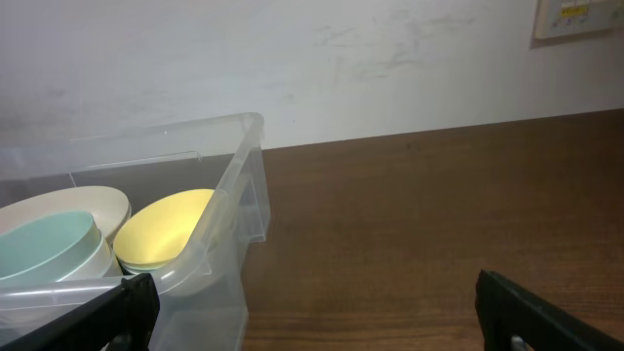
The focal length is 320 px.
<question>In this picture, how far from the camera is the point at (181,49)? Reply in plain English.</question>
<answer>Along the camera's viewing axis, the point at (181,49) is 56.5 cm out.</answer>
<question>Looking at this photo, is the point at (498,187) or the point at (331,44) farther from where the picture was taken? Reply in plain English.</question>
<answer>Between the point at (331,44) and the point at (498,187), the one that lies farther from the camera is the point at (331,44).</answer>
<question>What's the straight distance from the point at (181,49) over to the small switch plate at (576,18)? Reply in plain English.</question>
<answer>Measured point to point, the point at (181,49) and the small switch plate at (576,18) are 64.7 cm apart.</answer>
<question>From where this photo was taken, how far away is the small switch plate at (576,18)? Reply in plain English.</question>
<answer>In camera coordinates, the small switch plate at (576,18) has a depth of 48.4 cm.</answer>
<question>Okay, the point at (50,294) versus the point at (354,159): which one's closer to the camera? Reply in plain English.</question>
<answer>Comparing the point at (50,294) with the point at (354,159), the nearer to the camera is the point at (50,294).</answer>
<question>Can you tell how far the point at (609,121) is from the camera? Reply in plain English.</question>
<answer>Seen from the camera, the point at (609,121) lies at a depth of 52.6 cm.</answer>
<question>What's the camera depth reading for the point at (112,54)? Reply in plain English.</question>
<answer>Looking through the camera, the point at (112,54) is about 57.9 cm away.</answer>
<question>Based on this photo, what's the distance between the point at (609,121) and the point at (331,44)? Reply in plain English.</question>
<answer>In the real scene, the point at (609,121) and the point at (331,44) are separated by 48.6 cm, point to point.</answer>
